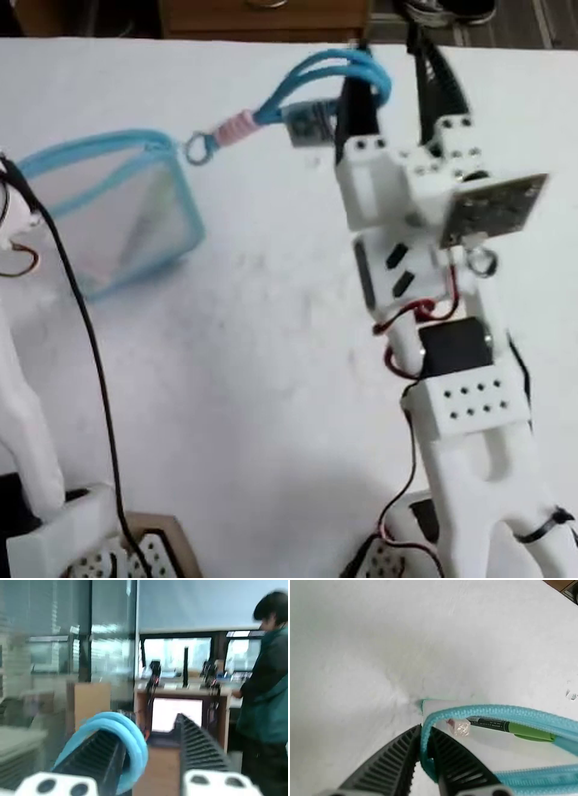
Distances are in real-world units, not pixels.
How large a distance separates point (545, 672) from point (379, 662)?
269mm

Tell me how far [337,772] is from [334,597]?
24.5cm

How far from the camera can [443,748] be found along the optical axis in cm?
11.1

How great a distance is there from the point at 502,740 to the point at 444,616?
215mm

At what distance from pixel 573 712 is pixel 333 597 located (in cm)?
42.0

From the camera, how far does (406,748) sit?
111 millimetres

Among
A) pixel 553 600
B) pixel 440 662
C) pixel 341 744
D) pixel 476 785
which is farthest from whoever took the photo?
pixel 553 600

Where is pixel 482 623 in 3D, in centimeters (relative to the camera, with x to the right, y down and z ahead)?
(7.9, -10.6, 33.1)

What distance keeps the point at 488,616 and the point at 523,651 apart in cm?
8.2

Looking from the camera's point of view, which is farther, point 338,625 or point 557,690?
point 557,690

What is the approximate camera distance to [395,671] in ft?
0.981

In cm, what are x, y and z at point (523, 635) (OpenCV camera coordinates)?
(14.9, -8.8, 34.1)

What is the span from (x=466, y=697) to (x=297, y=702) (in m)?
0.237

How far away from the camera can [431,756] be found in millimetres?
120

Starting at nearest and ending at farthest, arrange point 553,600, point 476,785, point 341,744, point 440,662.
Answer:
point 476,785 < point 341,744 < point 440,662 < point 553,600

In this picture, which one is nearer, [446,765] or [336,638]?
[446,765]

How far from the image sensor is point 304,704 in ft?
0.897

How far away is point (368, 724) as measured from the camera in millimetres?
286

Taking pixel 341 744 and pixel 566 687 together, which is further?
pixel 566 687

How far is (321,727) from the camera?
27.4 cm

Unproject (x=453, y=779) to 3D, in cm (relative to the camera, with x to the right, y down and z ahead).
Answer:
(0.8, 3.9, 8.8)

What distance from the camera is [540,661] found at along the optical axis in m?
0.342

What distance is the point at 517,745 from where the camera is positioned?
322mm
